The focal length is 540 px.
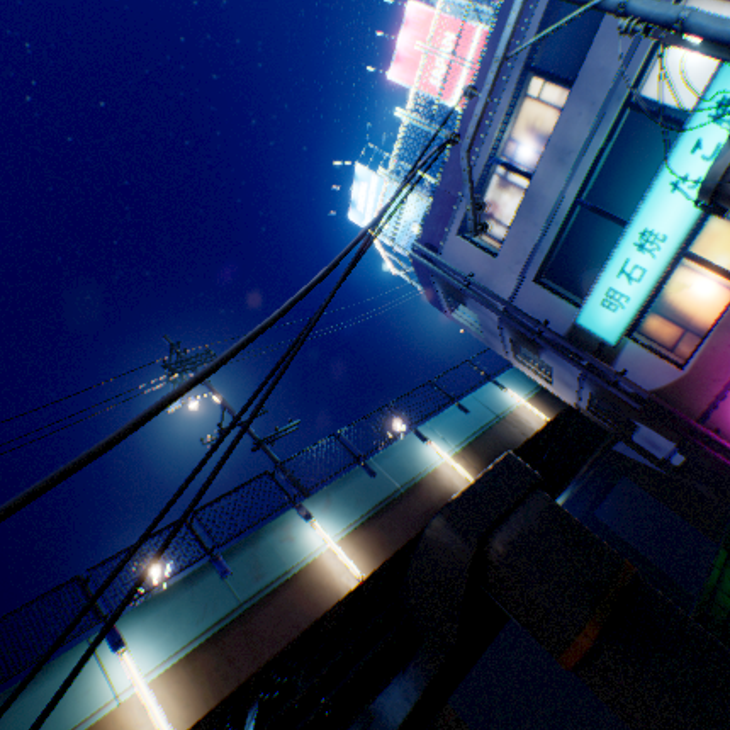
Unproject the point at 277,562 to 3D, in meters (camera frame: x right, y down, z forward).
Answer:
(-2.10, 4.63, 13.74)

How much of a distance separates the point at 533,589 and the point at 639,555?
51.3 metres

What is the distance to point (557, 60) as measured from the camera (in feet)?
47.3

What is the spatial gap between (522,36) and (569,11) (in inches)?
52.7

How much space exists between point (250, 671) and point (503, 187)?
47.4ft

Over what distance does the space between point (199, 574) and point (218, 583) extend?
47cm

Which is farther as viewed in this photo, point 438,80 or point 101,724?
point 438,80

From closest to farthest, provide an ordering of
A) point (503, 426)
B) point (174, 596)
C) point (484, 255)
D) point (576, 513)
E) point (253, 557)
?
1. point (174, 596)
2. point (253, 557)
3. point (484, 255)
4. point (503, 426)
5. point (576, 513)

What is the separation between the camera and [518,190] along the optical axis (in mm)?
16466

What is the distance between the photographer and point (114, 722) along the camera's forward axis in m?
10.7

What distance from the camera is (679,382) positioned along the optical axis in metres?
14.7

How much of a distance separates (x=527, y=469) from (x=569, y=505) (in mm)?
32687

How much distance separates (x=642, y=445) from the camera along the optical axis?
17841 millimetres

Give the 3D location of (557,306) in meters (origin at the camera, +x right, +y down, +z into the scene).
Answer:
(5.77, -1.85, 16.26)

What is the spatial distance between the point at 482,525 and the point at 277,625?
5863 mm

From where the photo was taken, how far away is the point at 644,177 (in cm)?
1407

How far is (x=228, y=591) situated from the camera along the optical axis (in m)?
12.9

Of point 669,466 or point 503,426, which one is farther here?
point 503,426

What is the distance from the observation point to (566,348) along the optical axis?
16538mm

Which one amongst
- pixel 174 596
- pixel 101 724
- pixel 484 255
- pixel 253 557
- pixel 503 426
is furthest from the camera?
pixel 503 426

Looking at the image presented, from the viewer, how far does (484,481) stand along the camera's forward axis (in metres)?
16.5

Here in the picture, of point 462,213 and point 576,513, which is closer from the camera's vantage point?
point 462,213

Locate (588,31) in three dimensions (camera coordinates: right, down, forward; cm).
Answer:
(603, -900, 1368)
